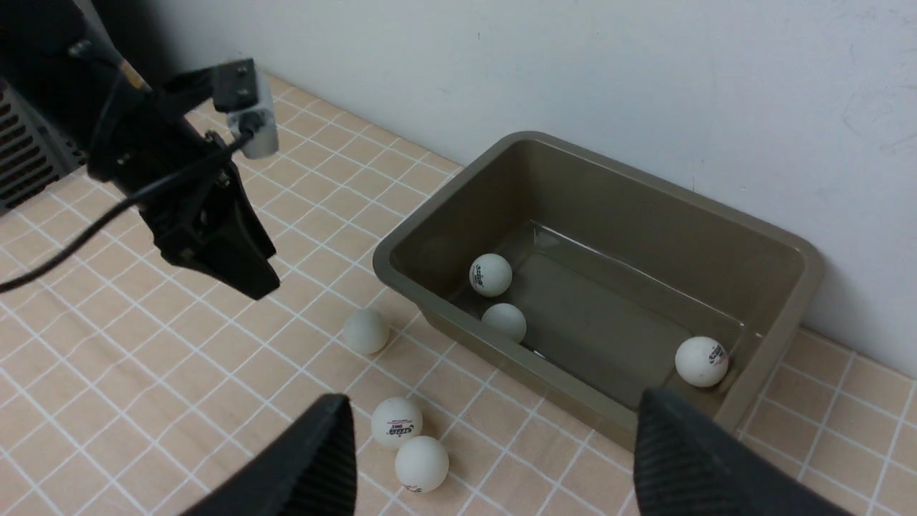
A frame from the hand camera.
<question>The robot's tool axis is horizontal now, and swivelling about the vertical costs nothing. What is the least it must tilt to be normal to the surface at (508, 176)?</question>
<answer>About 12 degrees.</answer>
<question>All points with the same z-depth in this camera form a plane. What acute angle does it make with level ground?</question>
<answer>About 43 degrees.</answer>
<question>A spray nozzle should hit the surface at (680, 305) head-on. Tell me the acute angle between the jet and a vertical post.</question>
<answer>About 1 degree.</answer>
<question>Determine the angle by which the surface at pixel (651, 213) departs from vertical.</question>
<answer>About 9 degrees.</answer>
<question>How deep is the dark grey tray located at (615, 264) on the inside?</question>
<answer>About 8.9 cm.</answer>
